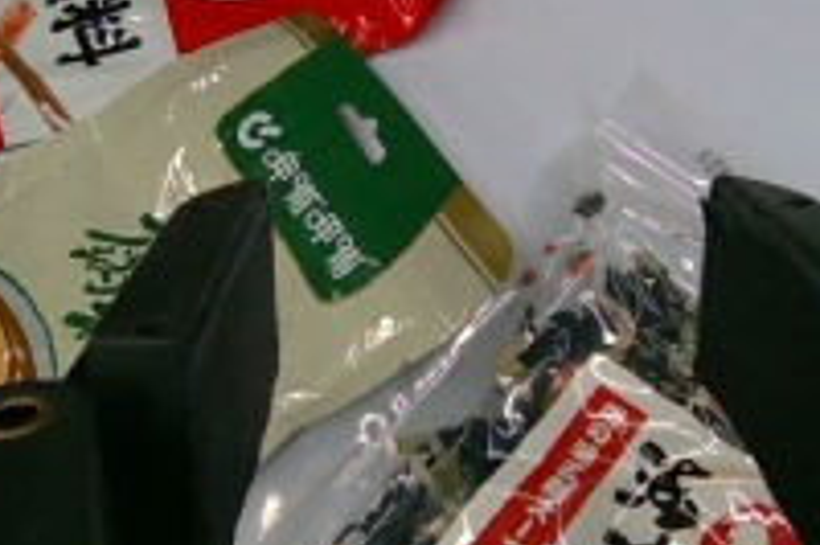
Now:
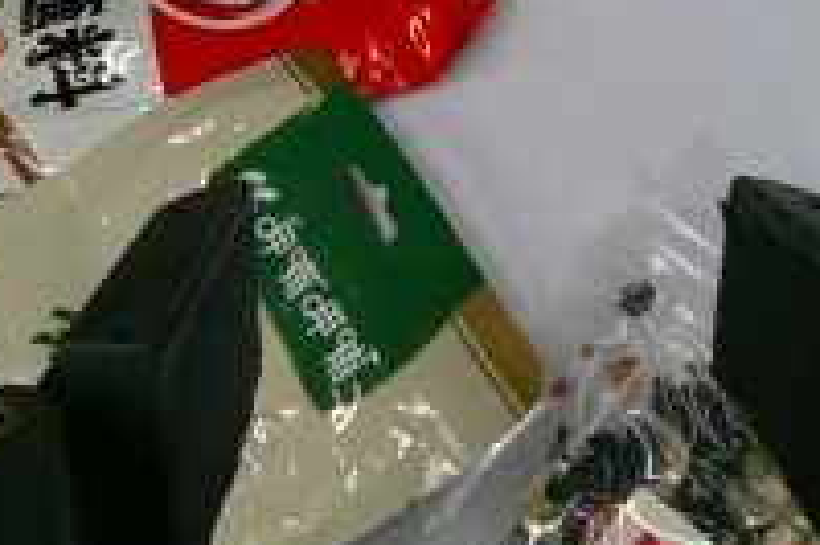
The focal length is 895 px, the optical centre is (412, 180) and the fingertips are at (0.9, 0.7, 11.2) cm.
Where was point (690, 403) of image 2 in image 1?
[636, 286]
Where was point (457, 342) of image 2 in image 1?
[440, 234]
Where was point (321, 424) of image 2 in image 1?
[324, 312]
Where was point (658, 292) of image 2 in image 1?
[608, 199]
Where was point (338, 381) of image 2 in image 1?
[338, 278]
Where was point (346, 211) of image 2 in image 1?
[341, 142]
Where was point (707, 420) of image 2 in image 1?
[650, 298]
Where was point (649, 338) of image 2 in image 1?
[601, 235]
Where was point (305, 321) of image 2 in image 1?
[308, 233]
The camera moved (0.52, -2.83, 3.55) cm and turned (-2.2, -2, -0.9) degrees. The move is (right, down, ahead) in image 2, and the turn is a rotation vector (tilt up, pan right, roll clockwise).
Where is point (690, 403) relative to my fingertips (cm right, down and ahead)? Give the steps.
Same point in image 1: (636, 286)
Lens distortion: small
Without the rotation = (636, 286) rotated by (2.2, 2, 0.9) degrees = (667, 256)
Parallax in y = 256 − 403 = -147 px
Pixels from centre = 256 − 180 = 76 px
Depth = (focal length × move down − pixels from centre × move ahead) / parallax = (895 × (-2.83) − 76 × 3.55) / (-147) = (-2532.85 − 269.8) / (-147) = -2802.65 / (-147) = 19.1 cm
Right of the camera = (x − centre x) × depth / focal length = (690 − 412) × 19.1 / 895 = 5.9 cm
Down from the camera = (y − centre y) × depth / focal length = (403 − 180) × 19.1 / 895 = 4.8 cm
From the fingertips = (right, down, depth) − fingertips = (5.9, 4.8, 19.1) − (0.9, 0.7, 11.2) = (5.0, 4.1, 7.9) cm
Between the fingers? no
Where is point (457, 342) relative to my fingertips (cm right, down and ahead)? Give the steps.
Same point in image 1: (440, 234)
Lens distortion: small
Without the rotation = (440, 234) rotated by (2.2, 2, 0.9) degrees = (471, 200)
Parallax in y = 200 − 342 = -142 px
Pixels from centre = 200 − 180 = 20 px
Depth = (focal length × move down − pixels from centre × move ahead) / parallax = (895 × (-2.83) − 20 × 3.55) / (-142) = (-2532.85 − 71) / (-142) = -2603.85 / (-142) = 18.3 cm
Right of the camera = (x − centre x) × depth / focal length = (457 − 412) × 18.3 / 895 = 0.9 cm
Down from the camera = (y − centre y) × depth / focal length = (342 − 180) × 18.3 / 895 = 3.3 cm
From the fingertips = (right, down, depth) − fingertips = (0.9, 3.3, 18.3) − (0.9, 0.7, 11.2) = (0.0, 2.6, 7.1) cm
Between the fingers? no
